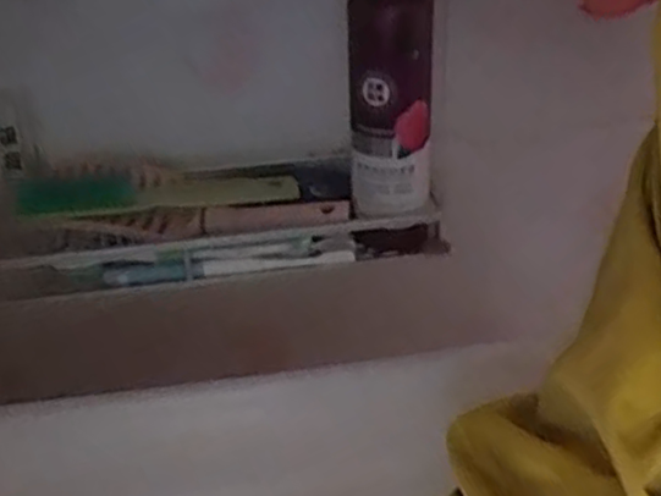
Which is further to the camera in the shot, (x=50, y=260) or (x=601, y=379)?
(x=50, y=260)

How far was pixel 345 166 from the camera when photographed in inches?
26.22

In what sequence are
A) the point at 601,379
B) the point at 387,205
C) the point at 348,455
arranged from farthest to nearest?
the point at 387,205 > the point at 348,455 > the point at 601,379

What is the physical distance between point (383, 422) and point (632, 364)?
351 mm

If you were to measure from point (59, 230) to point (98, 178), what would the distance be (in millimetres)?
54

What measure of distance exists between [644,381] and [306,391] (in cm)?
35.8

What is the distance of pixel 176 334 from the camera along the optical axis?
25.61 inches

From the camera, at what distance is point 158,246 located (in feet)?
2.039

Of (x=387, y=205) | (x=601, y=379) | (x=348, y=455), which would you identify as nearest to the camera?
(x=601, y=379)

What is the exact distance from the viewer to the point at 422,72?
0.594 meters

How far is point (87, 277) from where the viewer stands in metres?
0.622

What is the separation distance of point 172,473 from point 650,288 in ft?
1.262

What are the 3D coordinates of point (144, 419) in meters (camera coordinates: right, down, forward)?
(-0.119, 0.110, 0.557)

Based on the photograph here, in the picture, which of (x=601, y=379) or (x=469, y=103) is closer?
(x=601, y=379)

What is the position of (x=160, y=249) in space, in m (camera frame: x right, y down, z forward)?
(-0.122, 0.001, 0.622)

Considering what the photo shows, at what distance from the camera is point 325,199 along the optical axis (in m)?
0.652

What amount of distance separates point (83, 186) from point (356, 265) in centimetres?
21.2

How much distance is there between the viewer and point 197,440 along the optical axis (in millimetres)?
558

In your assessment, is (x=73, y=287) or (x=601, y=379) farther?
(x=73, y=287)

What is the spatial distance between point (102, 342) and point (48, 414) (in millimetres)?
93

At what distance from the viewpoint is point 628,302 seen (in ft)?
0.816

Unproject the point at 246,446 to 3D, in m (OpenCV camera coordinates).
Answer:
(-0.055, 0.129, 0.563)

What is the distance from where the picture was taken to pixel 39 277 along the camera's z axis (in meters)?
0.610
